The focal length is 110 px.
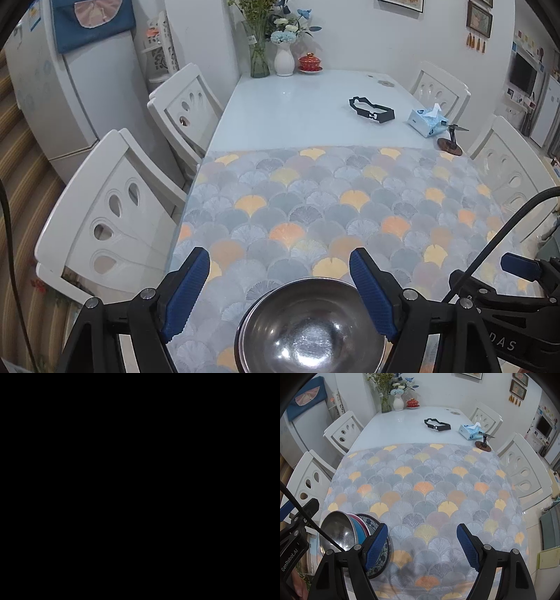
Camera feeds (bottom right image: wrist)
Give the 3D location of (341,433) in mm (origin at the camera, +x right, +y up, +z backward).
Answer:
(-504, 401, -455)

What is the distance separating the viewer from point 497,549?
0.222 m

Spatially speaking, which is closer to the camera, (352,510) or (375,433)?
(352,510)

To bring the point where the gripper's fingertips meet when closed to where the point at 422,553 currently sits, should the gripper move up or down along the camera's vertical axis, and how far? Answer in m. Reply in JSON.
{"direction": "down", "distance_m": 0.099}

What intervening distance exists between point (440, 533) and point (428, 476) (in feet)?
0.576

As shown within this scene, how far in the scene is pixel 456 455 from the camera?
380mm

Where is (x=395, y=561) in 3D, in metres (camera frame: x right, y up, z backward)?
(-0.062, -0.158, -0.223)

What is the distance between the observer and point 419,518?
0.274 metres

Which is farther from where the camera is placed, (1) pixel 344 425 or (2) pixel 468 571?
(1) pixel 344 425

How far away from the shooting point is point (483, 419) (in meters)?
0.542

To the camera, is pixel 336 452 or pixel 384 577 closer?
pixel 384 577

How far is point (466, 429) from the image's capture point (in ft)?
1.414

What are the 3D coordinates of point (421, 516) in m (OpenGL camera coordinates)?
(0.001, -0.051, -0.277)

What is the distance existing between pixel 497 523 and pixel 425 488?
0.248 metres

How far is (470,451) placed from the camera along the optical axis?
0.393 m

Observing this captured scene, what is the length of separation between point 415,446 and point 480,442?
33.5 cm

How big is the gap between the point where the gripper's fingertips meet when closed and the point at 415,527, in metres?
0.142

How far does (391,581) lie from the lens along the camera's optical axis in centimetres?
19.9

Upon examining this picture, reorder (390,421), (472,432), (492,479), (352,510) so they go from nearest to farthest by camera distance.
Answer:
(352,510) < (492,479) < (472,432) < (390,421)

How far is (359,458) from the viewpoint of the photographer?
38.3 cm

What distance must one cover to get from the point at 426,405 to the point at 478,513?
1000 millimetres

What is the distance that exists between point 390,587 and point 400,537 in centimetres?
14.0

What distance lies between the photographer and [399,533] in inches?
10.10

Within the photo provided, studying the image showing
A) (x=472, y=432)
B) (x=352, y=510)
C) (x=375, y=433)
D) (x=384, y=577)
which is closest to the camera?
(x=384, y=577)

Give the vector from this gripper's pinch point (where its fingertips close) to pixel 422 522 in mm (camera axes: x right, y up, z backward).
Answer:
(3, -29, -140)

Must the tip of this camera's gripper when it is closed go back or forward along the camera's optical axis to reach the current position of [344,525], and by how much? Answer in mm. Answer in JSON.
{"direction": "forward", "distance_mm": 27}

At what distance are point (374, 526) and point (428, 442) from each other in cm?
39.8
